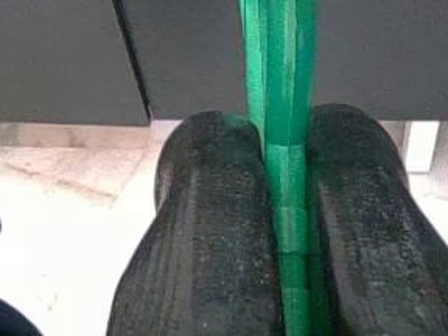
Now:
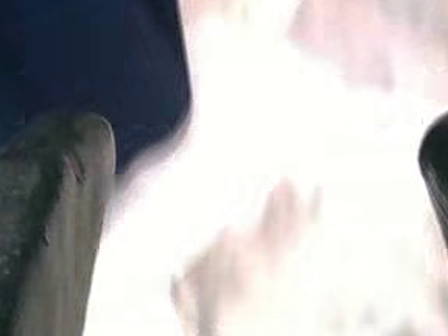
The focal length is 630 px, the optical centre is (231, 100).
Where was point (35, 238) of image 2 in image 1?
on the gripper
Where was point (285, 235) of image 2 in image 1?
out of view
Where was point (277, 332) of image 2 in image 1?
out of view
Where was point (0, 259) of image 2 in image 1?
on the gripper
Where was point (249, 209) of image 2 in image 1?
out of view
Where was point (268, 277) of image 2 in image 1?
out of view
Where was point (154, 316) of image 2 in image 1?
out of view
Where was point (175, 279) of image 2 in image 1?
out of view
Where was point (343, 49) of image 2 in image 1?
out of view
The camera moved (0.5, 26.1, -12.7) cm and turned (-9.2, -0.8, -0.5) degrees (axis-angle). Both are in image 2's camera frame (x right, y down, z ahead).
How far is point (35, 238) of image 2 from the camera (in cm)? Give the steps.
Same point in image 1: it moves with the camera, so can't triangulate
Depth by eye ≈ 6.4 cm
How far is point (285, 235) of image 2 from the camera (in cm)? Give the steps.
Same point in image 1: out of view, so can't triangulate
Depth by eye ≈ 83.6 cm
